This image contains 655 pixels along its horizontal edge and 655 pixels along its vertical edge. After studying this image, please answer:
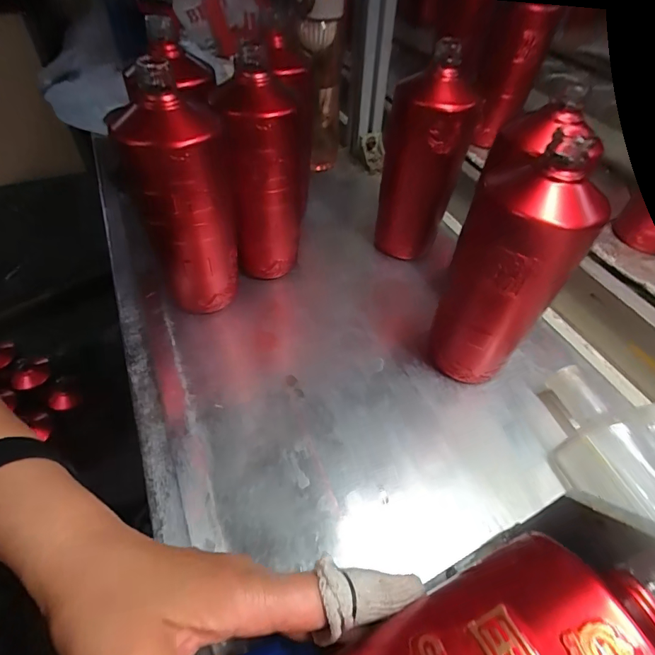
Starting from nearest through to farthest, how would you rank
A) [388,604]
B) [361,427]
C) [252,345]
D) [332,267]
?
[388,604]
[361,427]
[252,345]
[332,267]

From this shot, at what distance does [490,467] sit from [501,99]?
59.0cm

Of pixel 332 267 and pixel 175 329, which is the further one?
pixel 332 267

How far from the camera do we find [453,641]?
0.505ft

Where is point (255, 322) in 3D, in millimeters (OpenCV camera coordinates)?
(-74, -5, 415)

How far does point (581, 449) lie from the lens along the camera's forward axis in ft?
1.06

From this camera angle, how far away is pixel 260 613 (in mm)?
171

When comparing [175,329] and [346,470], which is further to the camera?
[175,329]

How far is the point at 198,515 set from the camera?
0.939ft

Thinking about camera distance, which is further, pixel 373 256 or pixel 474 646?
pixel 373 256

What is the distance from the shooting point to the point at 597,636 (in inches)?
5.61

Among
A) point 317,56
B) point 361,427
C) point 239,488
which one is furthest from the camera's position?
point 317,56

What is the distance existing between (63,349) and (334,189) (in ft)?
3.88

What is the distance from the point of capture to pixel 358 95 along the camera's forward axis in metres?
0.68

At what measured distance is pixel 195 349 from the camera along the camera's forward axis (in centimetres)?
38.5

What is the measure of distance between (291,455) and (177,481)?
8.7 centimetres

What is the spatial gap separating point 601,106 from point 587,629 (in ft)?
3.13

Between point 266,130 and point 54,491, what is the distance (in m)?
0.29

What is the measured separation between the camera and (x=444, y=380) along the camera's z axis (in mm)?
389

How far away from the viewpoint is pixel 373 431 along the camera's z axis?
347 millimetres

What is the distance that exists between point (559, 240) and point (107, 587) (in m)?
0.31

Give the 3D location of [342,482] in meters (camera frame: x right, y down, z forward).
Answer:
(0.012, 0.121, 0.315)

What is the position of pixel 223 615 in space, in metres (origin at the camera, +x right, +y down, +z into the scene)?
(-0.043, 0.120, 0.167)
